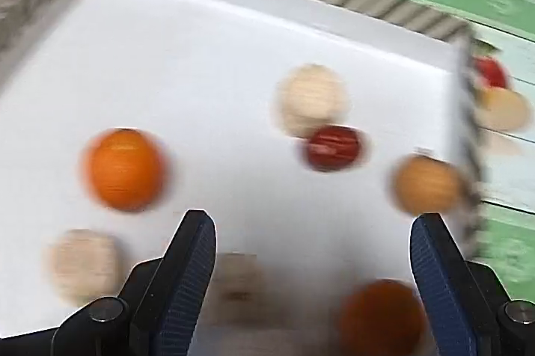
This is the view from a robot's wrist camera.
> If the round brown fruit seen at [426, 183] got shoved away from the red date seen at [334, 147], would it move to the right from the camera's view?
yes
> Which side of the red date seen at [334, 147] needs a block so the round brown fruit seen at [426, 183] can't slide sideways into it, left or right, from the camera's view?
right
